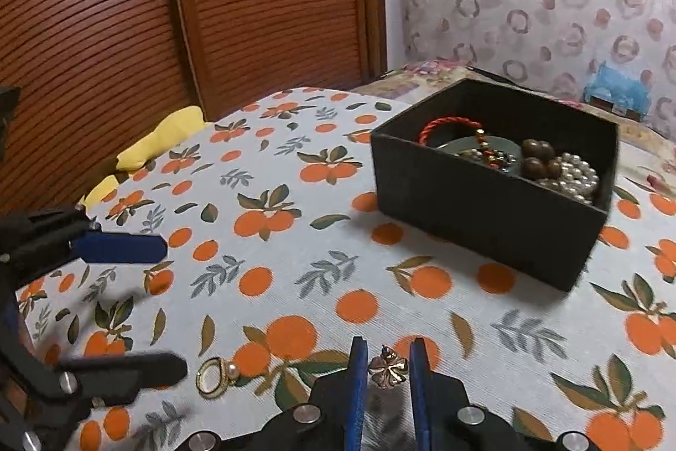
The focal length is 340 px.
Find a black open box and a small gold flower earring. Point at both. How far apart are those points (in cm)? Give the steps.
Black open box: at (493, 180), depth ≈ 14.9 cm
Small gold flower earring: at (388, 369), depth ≈ 12.8 cm
Offset in the image plane ≈ 9.3 cm
Depth offset = 14.9 - 12.8 = 2.1 cm
Total distance = √(offset in the image plane² + depth offset²) = √(9.3² + 2.1²) = 9.5 cm
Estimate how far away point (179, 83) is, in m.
0.676
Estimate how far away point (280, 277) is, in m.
0.185
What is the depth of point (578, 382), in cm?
13.3
